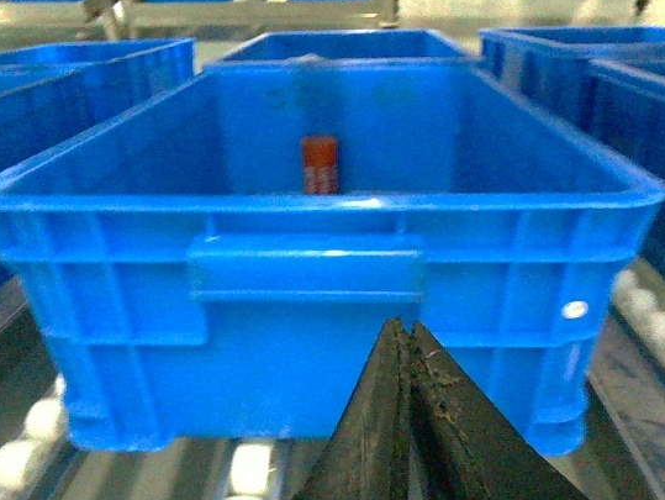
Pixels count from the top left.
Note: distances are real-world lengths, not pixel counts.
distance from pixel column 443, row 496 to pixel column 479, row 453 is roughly 0.8 centimetres
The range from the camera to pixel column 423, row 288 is 21.8 centimetres.
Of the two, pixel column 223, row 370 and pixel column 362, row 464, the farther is pixel column 223, row 370.
